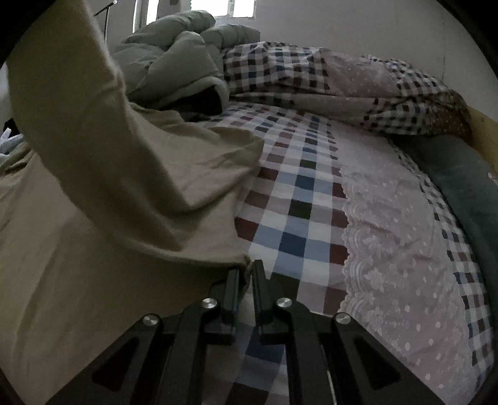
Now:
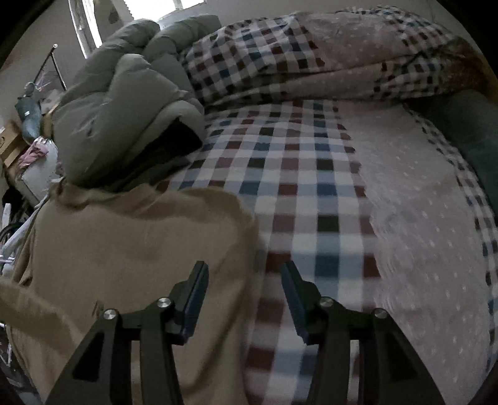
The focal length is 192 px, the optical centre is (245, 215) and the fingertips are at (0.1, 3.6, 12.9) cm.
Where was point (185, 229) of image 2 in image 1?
[200, 145]
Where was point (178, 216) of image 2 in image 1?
[196, 138]
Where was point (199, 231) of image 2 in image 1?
[212, 149]
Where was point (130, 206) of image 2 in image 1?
[160, 121]
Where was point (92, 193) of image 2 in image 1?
[131, 104]
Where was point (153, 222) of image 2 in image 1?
[175, 135]
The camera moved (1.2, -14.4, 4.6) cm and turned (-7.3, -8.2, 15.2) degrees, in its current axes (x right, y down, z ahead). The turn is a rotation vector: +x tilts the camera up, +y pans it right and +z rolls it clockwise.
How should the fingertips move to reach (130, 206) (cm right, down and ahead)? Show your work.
Same point in image 1: (160, 121)
Lens distortion: too large to triangulate
Estimated depth: about 22.8 cm
Right of the camera: about -15.8 cm
Down from the camera: about -1.2 cm
Offset = (right, down, depth) - fingertips = (-15.8, -1.2, 22.8) - (0.1, 3.6, 12.9) = (-15.9, -4.8, 9.9) cm
If I closed now, would that point be between the fingertips? no
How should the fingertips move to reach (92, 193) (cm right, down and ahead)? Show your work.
Same point in image 1: (131, 104)
Lens distortion: too large to triangulate
Estimated depth: about 22.1 cm
Right of the camera: about -23.3 cm
Down from the camera: about -3.4 cm
Offset = (right, down, depth) - fingertips = (-23.3, -3.4, 22.1) - (0.1, 3.6, 12.9) = (-23.4, -7.0, 9.2) cm
If I closed now, would that point be between the fingertips? no
